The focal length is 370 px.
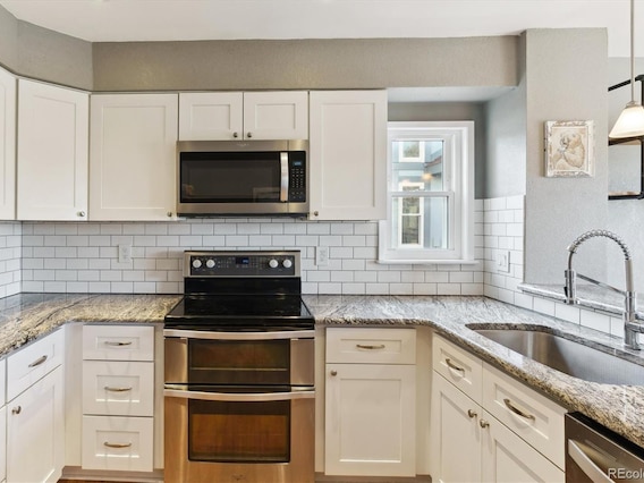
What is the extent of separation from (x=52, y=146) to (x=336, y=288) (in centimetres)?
180

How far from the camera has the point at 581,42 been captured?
6.61 ft

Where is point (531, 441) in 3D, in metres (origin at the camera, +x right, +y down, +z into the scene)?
(0.65, 0.62, 1.16)

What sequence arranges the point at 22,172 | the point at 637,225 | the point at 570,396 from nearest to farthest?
the point at 570,396
the point at 22,172
the point at 637,225

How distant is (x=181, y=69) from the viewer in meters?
2.14

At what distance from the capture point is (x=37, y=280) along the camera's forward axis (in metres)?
2.39

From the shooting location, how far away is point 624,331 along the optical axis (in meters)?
1.43

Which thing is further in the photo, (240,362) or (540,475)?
(240,362)

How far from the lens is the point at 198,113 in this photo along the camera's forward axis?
6.95 ft

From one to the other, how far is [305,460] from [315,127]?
1729mm

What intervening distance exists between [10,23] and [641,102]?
3428 mm

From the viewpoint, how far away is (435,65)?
214 cm

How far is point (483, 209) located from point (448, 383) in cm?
124

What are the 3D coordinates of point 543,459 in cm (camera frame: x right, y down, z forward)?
(65, 64, 111)

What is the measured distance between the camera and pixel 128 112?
2118 millimetres

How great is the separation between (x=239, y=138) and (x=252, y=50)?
52 cm

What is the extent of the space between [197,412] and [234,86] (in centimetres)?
174

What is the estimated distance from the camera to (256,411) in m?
1.77

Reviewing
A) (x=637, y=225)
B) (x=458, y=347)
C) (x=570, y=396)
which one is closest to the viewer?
(x=570, y=396)

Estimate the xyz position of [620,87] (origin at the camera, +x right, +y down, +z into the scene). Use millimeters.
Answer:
(1785, -919, 2254)

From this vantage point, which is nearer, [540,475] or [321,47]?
[540,475]

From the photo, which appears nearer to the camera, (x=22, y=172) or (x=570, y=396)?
(x=570, y=396)

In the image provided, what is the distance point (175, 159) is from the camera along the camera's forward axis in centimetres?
211
